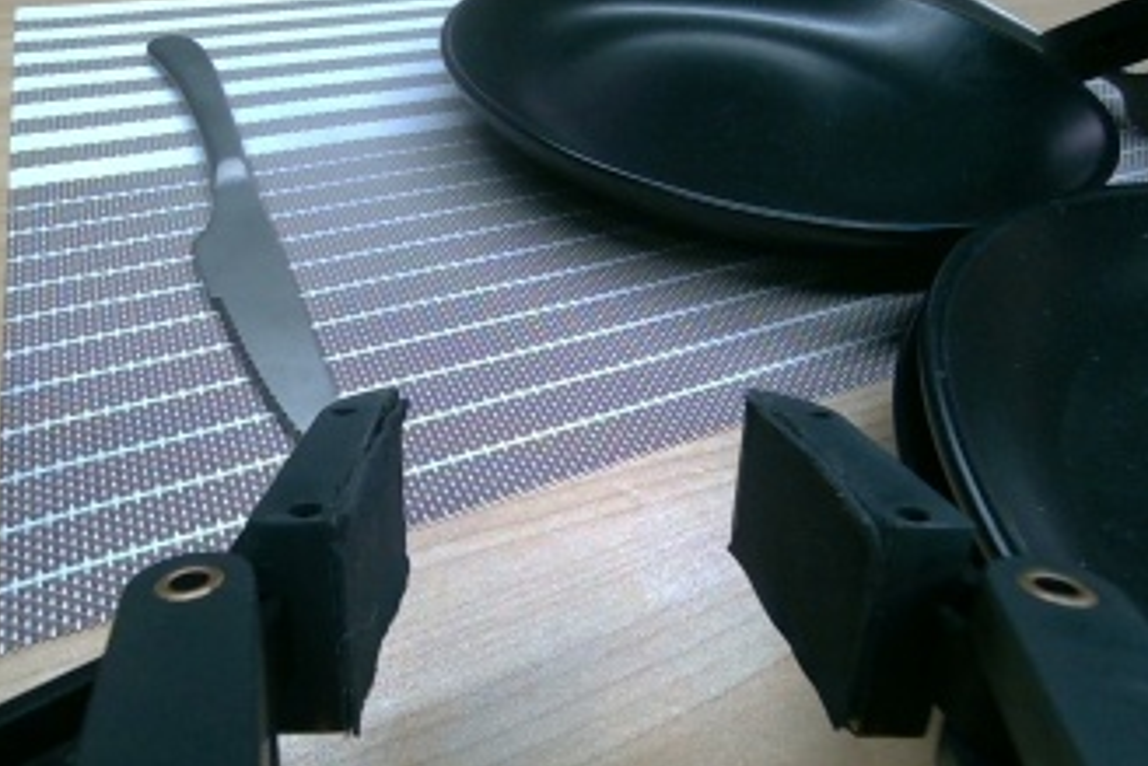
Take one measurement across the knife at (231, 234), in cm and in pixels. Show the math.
Actual size ≈ 2.1 cm
Endpoints: (194, 249), (270, 220)
Size in pixels = √((270 - 194)² + (249 - 220)²) = 81 px
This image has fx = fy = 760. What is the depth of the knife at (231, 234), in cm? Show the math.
Distance from the camera = focal length × actual size / size in pixels = 760 × 2.1 / 81 = 19.7 cm
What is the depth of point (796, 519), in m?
0.084
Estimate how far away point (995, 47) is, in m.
0.277
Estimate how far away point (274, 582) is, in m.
0.070
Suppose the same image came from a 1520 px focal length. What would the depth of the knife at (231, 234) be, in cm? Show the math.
Distance from the camera = focal length × actual size / size in pixels = 1520 × 2.1 / 81 = 39.4 cm
